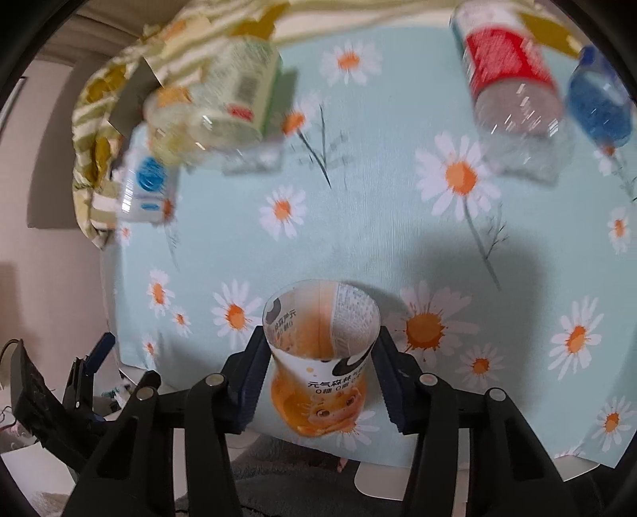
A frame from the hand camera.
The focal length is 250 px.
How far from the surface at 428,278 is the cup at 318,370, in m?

0.094m.

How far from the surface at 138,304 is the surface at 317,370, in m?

0.320m.

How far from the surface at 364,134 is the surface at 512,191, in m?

0.111m.

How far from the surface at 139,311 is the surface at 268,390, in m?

0.233m.

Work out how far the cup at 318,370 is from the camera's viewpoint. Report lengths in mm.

96mm.

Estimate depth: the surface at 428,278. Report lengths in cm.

14.6cm.

